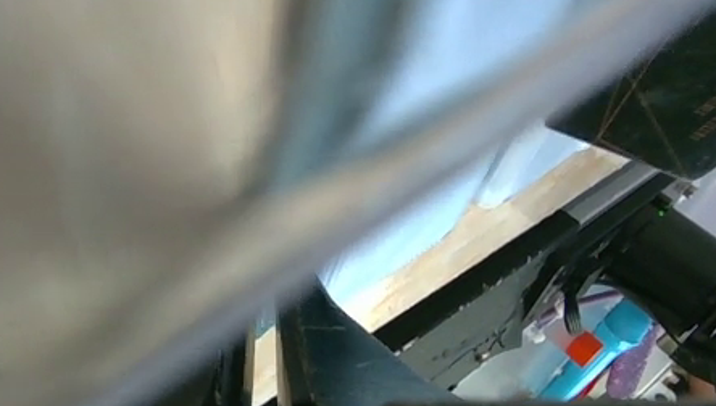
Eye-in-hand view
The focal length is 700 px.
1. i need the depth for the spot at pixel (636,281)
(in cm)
45.0 cm
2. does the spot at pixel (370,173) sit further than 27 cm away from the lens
No
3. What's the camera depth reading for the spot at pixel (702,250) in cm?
44.3 cm
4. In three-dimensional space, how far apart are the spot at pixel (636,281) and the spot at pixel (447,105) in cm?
32.2 cm
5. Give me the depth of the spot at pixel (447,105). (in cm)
17.1 cm
